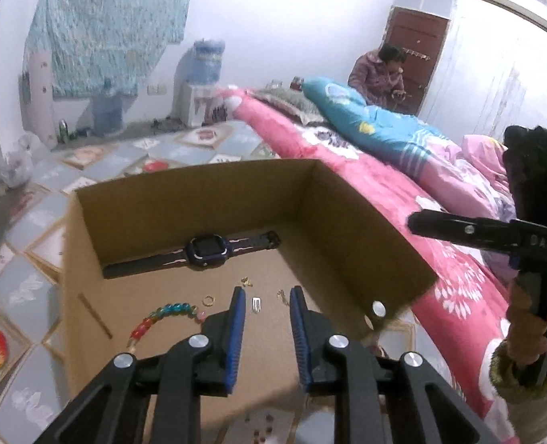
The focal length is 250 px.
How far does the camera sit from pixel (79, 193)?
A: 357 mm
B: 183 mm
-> B
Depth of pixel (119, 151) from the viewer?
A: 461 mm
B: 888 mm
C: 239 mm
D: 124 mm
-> A
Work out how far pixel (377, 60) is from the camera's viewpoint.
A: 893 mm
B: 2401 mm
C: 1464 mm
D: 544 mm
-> C
